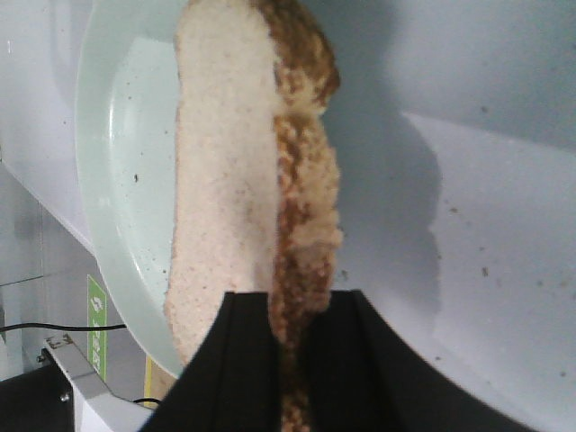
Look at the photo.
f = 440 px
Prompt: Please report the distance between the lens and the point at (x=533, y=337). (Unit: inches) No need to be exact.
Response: 4 inches

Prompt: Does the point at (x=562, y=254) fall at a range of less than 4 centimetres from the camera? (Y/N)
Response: N

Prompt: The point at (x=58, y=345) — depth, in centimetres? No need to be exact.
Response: 46 centimetres

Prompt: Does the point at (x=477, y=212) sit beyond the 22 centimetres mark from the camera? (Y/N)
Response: N

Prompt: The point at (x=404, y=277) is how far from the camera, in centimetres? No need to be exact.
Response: 12 centimetres

